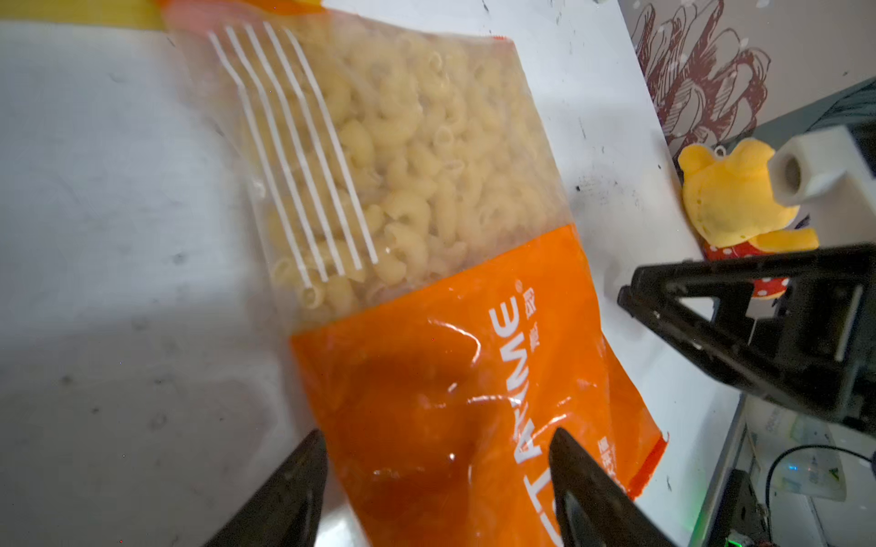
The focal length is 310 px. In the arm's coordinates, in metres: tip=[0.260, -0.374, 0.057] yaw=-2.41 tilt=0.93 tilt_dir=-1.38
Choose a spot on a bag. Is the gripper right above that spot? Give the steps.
Bag: at (381, 124)
Going straight down, the gripper lands at: (422, 435)
Error right in the image ≈ -0.021 m
Error up in the image ≈ 0.102 m
Image right, in the arm's axes = (cos(yaw), sin(yaw)) = (cos(-2.41), sin(-2.41)) = (-0.744, -0.668)
Image up, in the arm's axes = (-sin(yaw), cos(yaw)) = (0.668, -0.744)
Move = error right × image right + error up × image up = -0.021 × (-0.744, -0.668) + 0.102 × (0.668, -0.744) = (0.084, -0.062) m
Goal = tip + move = (0.260, -0.374) + (0.084, -0.062) = (0.344, -0.436) m
Length of the move = √(0.084² + (-0.062)²) = 0.104 m
Lined up (within 0.02 m)? 0.104 ≥ 0.02, so no
